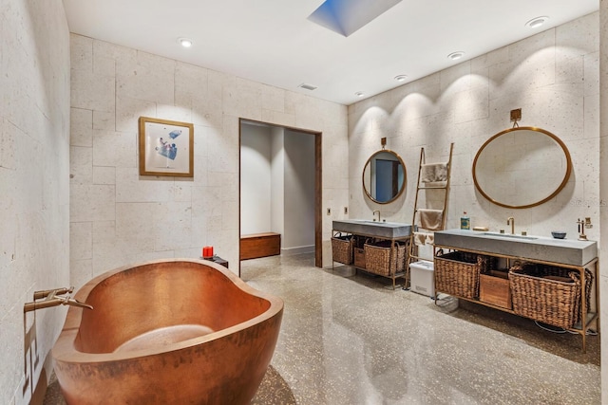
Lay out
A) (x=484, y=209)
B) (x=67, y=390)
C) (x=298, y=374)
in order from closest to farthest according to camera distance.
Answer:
1. (x=67, y=390)
2. (x=298, y=374)
3. (x=484, y=209)

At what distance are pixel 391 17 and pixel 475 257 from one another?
8.80ft

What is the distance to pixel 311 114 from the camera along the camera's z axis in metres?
4.69

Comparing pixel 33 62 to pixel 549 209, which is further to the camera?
pixel 549 209

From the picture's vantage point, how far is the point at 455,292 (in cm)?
304

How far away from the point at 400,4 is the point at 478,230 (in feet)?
8.12

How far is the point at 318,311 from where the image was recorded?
10.1 ft

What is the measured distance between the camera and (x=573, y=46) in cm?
264

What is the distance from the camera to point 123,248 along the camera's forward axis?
3.14 metres

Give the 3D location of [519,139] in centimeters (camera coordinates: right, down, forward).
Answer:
(227, -66, 301)

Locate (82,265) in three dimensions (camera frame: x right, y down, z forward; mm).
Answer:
(-2271, 642, 2928)

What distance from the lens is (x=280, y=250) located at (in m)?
6.00

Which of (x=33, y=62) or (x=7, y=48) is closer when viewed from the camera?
(x=7, y=48)

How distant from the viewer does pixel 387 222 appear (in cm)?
437

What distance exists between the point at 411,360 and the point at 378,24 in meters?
2.94

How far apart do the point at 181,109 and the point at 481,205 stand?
12.3 feet

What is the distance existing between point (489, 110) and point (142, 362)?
3822 millimetres

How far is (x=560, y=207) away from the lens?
2736 mm

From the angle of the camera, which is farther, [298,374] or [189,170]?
[189,170]

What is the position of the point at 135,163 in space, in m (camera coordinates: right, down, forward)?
(-1.89, -0.44, 3.21)

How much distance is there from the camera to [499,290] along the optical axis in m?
2.70

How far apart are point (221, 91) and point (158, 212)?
177 centimetres

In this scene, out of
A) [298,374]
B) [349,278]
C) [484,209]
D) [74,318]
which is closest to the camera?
[74,318]
